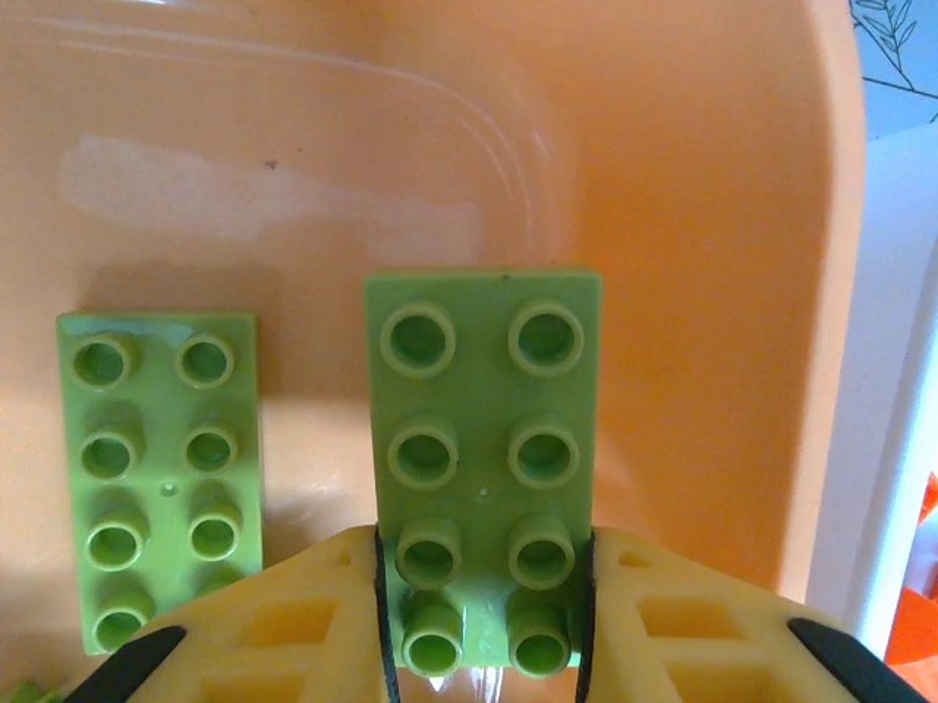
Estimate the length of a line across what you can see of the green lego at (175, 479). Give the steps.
True span ≈ 3.3 cm
Endpoints: (71, 483), (261, 476)
Span in pixels = √((261 - 71)² + (483 - 476)²) = 190 px
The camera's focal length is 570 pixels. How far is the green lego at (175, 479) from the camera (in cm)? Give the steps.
Depth = focal length × true span / span in pixels = 570 × 3.3 / 190 = 9.9 cm
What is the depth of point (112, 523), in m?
0.101
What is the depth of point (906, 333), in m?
0.157
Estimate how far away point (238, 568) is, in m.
0.109
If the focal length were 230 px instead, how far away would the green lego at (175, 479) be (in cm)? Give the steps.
Depth = focal length × true span / span in pixels = 230 × 3.3 / 190 = 4.0 cm
